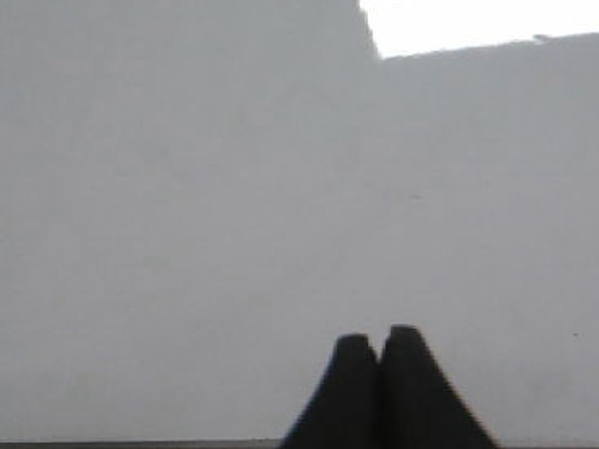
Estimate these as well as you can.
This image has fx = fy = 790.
<question>What's the depth to the point at x=75, y=222 in cm? Answer in JSON.</question>
<answer>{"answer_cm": 33.6}</answer>
<question>what is distance of the point at x=562, y=293 to the camera
Report lengths in cm. Answer in JSON.</question>
<answer>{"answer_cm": 26.9}</answer>
<question>Give me the depth of the point at x=165, y=407. Report lengths in cm. Answer in JSON.</question>
<answer>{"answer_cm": 30.6}</answer>
<question>Would you say the point at x=199, y=77 or the point at x=590, y=57 is farther from the camera? Answer in JSON.</question>
<answer>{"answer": "point at x=199, y=77"}</answer>
